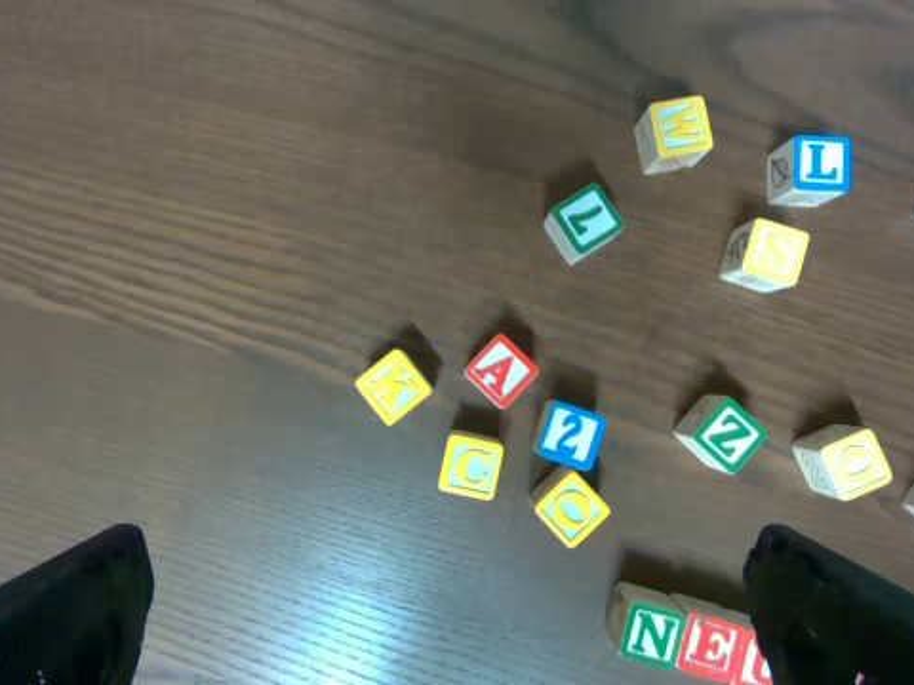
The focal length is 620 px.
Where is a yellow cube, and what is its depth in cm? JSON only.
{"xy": [393, 387], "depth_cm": 32.7}
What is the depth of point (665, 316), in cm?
35.6
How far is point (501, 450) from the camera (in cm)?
32.4
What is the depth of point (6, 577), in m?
0.356
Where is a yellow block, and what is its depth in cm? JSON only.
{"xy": [572, 510], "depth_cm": 32.2}
